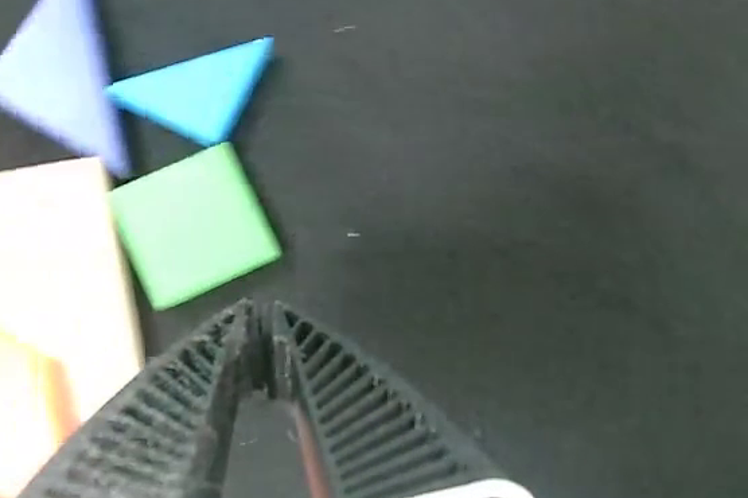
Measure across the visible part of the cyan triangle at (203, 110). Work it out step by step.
Actual span ≈ 2.6 cm
Opposite edges: (188, 59), (213, 144)
Span in pixels = √((213 - 188)² + (144 - 59)²) = 89 px
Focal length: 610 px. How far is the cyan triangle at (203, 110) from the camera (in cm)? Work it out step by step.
Distance = focal length · actual span / span in pixels = 610 · 2.6 / 89 = 17.8 cm
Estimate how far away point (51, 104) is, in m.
0.176
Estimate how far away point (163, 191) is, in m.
0.171
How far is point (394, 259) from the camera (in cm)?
17.5
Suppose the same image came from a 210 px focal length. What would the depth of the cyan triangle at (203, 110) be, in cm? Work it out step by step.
Distance = focal length · actual span / span in pixels = 210 · 2.6 / 89 = 6.1 cm
